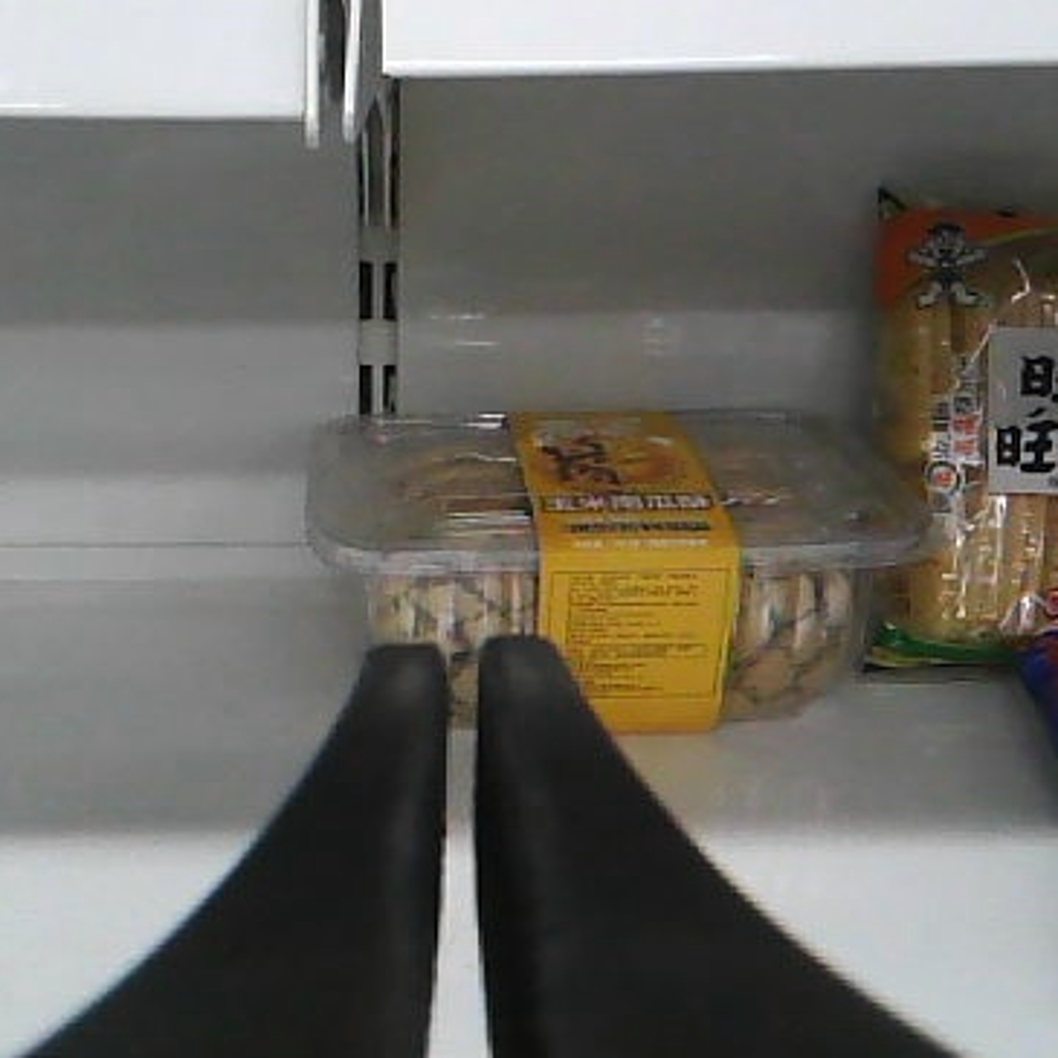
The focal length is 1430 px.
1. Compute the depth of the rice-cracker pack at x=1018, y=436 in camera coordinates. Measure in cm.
60.2cm
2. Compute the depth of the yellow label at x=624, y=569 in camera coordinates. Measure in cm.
51.9cm
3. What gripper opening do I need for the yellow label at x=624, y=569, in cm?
7.2cm
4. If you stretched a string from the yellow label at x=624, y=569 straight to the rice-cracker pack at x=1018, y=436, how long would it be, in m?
0.198m
